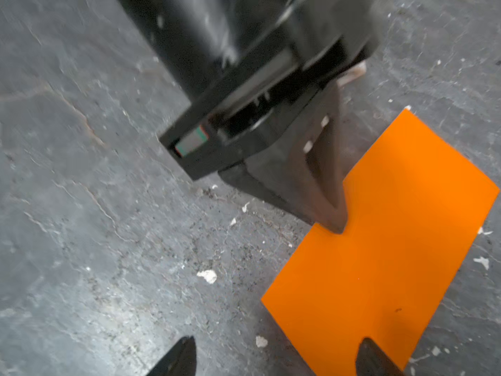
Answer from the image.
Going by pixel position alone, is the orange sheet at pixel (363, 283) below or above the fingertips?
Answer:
above
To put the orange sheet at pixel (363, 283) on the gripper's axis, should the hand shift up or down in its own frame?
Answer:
down
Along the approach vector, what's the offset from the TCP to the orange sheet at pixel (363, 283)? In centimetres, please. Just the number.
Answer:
6.2
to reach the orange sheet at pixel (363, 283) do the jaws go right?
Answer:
yes
